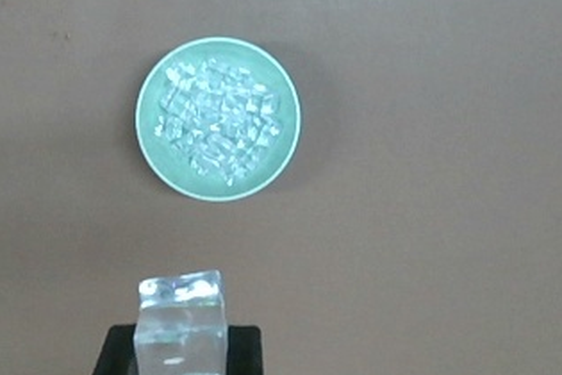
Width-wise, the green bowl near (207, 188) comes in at 13.6 centimeters.
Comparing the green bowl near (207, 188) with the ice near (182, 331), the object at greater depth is the green bowl.
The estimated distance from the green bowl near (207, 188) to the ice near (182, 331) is 44.0 centimeters.
